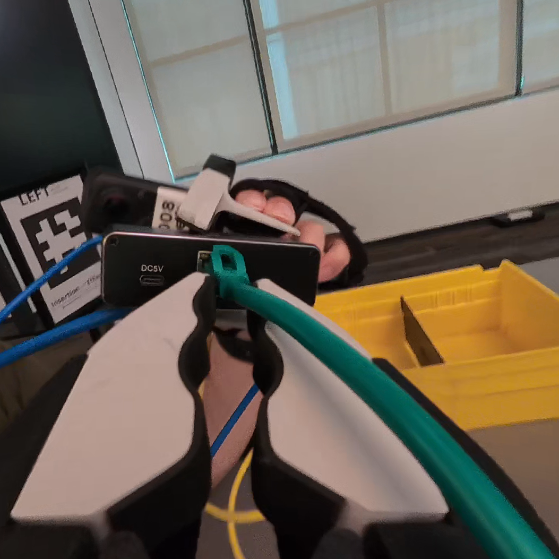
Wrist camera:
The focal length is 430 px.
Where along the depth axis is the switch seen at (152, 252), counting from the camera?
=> 0.15 m
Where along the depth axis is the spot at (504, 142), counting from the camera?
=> 2.98 m
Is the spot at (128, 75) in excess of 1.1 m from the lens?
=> yes
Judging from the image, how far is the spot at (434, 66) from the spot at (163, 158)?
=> 1.79 m
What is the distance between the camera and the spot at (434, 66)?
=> 2.85 m
